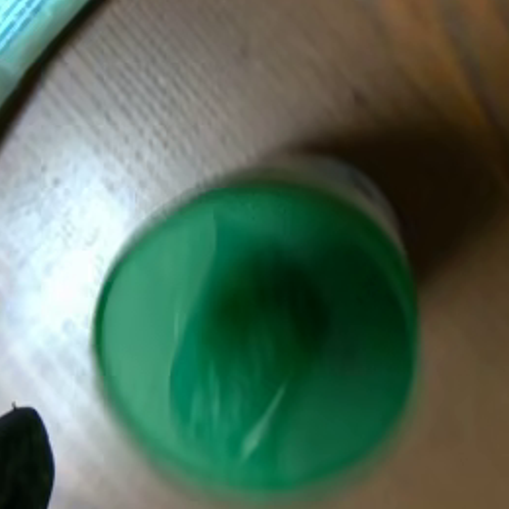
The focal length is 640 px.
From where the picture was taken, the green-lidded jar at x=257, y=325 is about 115 millimeters away.
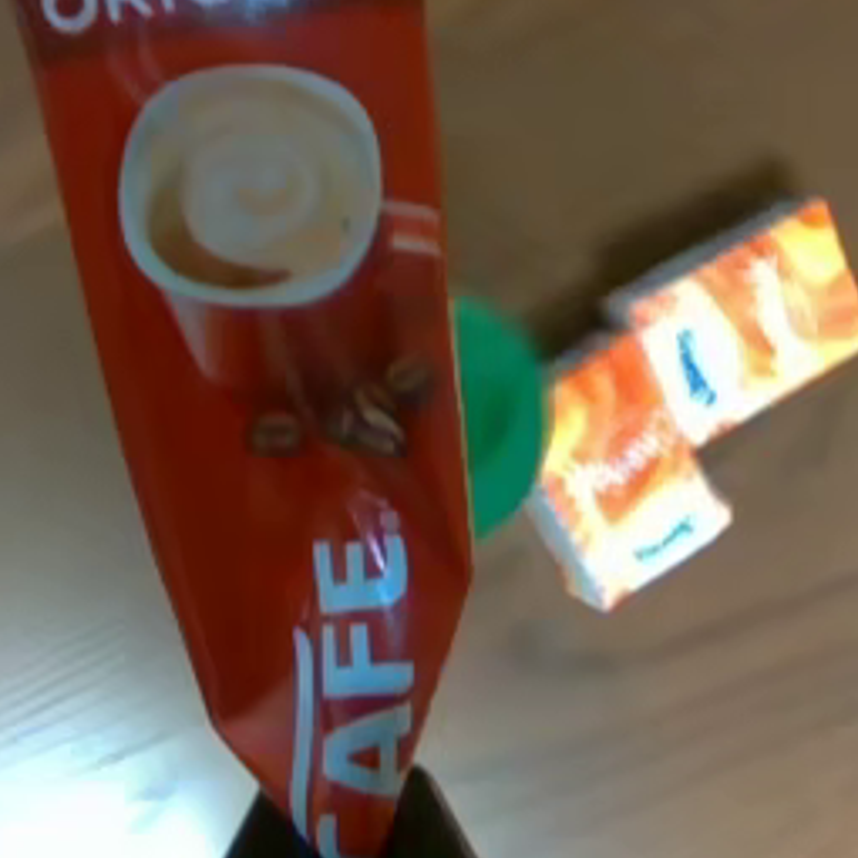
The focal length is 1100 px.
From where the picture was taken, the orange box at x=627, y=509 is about 334 millimeters away.
